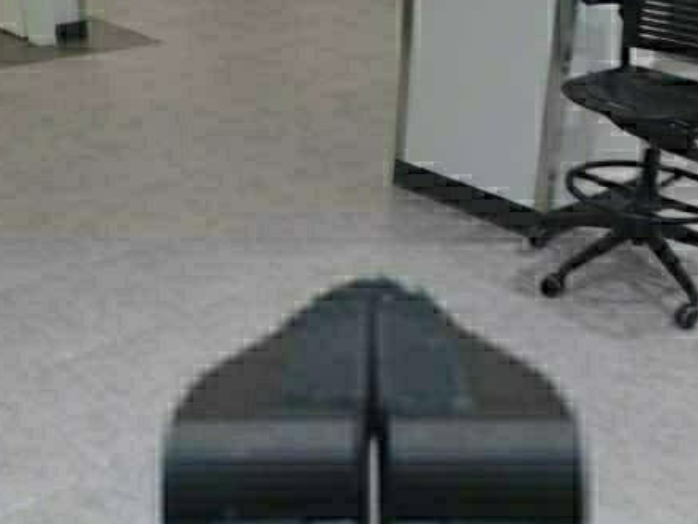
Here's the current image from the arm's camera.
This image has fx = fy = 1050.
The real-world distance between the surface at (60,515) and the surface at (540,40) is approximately 173cm.
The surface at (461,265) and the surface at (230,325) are 68cm apart.
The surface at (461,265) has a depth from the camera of 280cm.
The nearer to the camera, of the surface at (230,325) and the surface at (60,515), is the surface at (60,515).
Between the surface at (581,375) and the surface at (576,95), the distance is 70cm.
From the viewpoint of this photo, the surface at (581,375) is 230cm away.
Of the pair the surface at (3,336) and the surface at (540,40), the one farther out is the surface at (540,40).
